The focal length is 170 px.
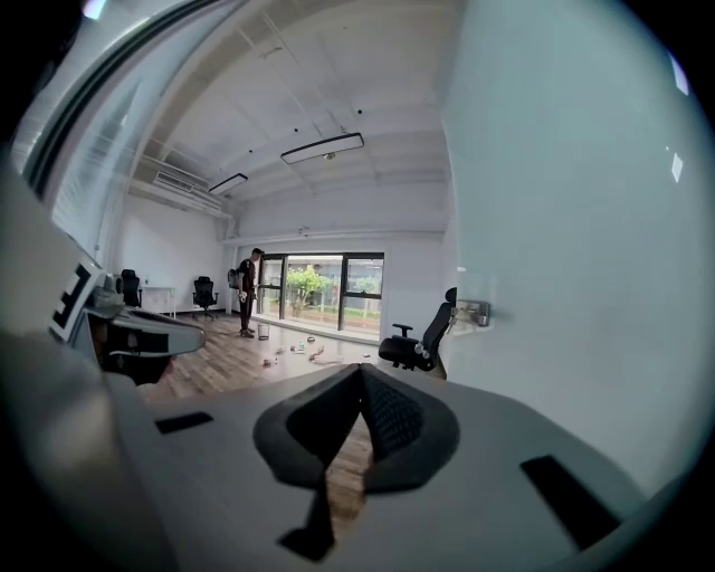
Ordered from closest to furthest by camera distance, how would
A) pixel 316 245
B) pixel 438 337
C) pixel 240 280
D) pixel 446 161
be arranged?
1. pixel 438 337
2. pixel 446 161
3. pixel 240 280
4. pixel 316 245

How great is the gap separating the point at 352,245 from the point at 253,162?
8.730ft

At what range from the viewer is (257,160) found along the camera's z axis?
255.2 centimetres

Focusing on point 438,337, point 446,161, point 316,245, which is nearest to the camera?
point 438,337

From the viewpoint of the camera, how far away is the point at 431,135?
72.87 inches

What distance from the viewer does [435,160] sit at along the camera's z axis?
2.324m

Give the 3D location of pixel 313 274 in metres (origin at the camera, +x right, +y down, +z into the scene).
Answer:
(-1.046, -0.186, 3.899)

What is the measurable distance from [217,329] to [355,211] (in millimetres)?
3706

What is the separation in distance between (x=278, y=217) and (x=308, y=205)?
891 mm

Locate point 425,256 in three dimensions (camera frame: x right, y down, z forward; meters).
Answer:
(1.186, -0.453, 2.819)

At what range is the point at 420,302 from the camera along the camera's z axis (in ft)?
9.245

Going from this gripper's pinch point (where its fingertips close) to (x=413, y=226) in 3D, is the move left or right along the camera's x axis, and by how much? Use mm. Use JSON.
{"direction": "right", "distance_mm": 913}

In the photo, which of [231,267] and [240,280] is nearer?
[240,280]

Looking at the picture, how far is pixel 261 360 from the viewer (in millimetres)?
1998

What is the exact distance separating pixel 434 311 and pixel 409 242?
4.208ft

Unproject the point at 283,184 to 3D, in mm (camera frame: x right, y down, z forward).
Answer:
(-1741, -2280, 3436)

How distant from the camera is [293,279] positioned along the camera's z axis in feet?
13.379

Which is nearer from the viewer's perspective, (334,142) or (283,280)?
(334,142)

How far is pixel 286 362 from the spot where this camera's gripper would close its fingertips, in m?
2.418

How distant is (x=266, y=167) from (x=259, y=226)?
163.2 cm

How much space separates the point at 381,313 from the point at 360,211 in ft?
6.499

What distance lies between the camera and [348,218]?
3.179 meters

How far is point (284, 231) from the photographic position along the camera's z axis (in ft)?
11.070

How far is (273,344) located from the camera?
102.49 inches

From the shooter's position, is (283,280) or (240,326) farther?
(283,280)

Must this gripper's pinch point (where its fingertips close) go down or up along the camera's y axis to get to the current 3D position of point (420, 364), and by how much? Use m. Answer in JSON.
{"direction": "down", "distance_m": 0.769}

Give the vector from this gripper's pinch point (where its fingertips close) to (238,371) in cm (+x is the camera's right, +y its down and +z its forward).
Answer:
(-139.2, 99.9, 149.3)
